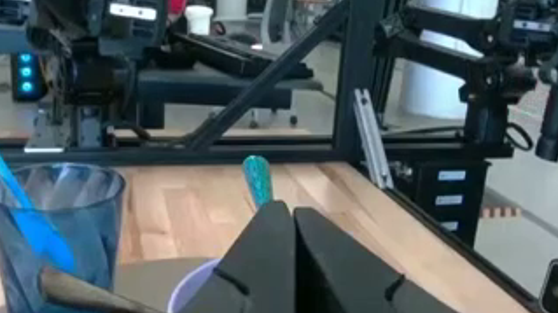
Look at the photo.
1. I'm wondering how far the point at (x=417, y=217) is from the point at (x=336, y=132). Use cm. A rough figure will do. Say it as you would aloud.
Twenty-two centimetres.
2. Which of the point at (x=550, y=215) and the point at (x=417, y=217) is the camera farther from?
The point at (x=550, y=215).
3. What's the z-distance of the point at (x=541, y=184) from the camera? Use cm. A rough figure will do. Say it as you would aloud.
Two hundred sixty-four centimetres.
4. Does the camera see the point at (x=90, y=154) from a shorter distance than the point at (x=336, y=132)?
Yes.
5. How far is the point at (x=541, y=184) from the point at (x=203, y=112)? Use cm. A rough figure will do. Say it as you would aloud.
Two hundred twenty-eight centimetres.
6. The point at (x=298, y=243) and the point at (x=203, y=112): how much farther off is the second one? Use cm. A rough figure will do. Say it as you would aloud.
Sixty-eight centimetres.
